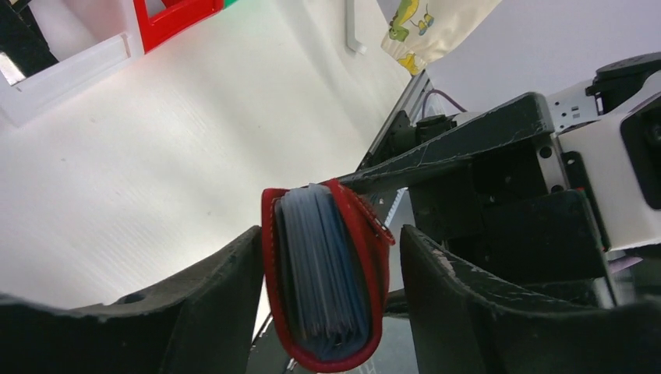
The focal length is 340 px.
Straight-line distance, gripper fingertips to the red cover located at (372, 238)? Round it.
1 inch
